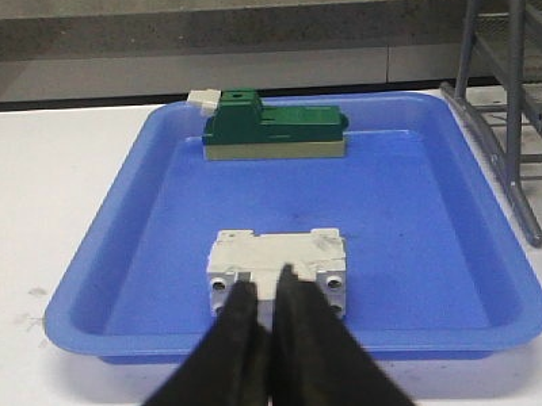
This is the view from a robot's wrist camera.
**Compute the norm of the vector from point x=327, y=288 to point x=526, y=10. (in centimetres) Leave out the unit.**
23.3

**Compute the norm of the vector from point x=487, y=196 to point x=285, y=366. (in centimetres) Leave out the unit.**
35.2

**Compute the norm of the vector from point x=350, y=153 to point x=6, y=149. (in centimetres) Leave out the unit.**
31.1

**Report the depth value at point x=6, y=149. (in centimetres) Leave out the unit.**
60.6

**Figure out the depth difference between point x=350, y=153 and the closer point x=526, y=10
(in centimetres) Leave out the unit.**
12.0

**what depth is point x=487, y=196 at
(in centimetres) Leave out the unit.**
42.7

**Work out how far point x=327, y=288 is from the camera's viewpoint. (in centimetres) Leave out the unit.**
36.1

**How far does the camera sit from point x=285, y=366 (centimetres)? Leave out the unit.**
10.3

